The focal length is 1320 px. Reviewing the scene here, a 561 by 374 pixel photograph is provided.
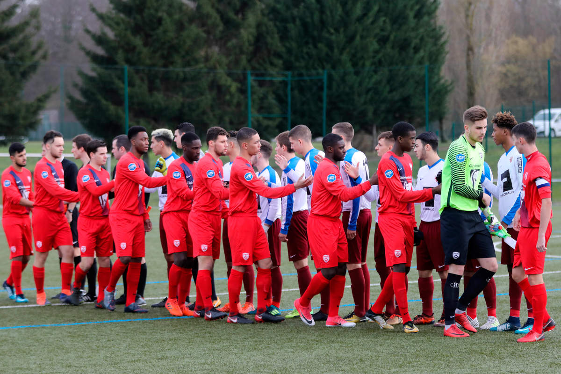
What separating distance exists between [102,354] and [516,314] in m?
4.01

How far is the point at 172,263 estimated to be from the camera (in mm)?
15664

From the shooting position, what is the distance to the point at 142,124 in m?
50.0

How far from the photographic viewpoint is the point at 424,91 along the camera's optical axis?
2069 inches

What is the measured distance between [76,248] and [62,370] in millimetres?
6768

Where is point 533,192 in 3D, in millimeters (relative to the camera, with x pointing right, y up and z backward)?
(2209, -51, -11539)

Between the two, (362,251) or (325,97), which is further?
(325,97)

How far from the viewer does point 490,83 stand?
6706cm

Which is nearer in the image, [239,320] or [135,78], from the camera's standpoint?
[239,320]

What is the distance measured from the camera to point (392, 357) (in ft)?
35.7

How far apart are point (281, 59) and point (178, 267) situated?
45009mm

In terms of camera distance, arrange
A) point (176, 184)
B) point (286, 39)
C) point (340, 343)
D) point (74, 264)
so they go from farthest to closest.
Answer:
point (286, 39) > point (74, 264) > point (176, 184) > point (340, 343)

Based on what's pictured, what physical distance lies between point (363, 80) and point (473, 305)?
137 feet

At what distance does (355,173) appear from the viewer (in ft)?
42.7

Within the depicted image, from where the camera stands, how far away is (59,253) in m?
17.1

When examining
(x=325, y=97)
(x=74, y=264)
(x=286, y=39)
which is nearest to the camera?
(x=74, y=264)

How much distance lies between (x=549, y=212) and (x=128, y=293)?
18.5 ft

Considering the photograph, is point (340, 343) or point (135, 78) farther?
point (135, 78)

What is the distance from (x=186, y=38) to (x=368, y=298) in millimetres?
41328

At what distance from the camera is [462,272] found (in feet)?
40.0

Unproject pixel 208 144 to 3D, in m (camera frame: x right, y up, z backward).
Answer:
(-0.79, 0.47, -14.41)

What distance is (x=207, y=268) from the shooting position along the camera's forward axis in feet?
46.1

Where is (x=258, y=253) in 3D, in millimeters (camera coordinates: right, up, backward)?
(-230, -691, -13695)
